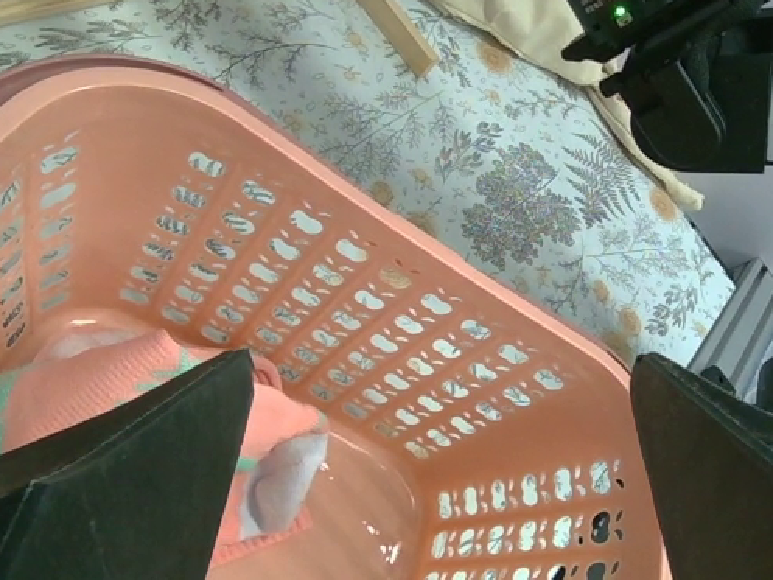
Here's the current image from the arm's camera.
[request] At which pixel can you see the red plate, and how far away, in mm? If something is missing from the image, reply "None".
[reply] None
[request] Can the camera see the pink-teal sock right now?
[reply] Yes.
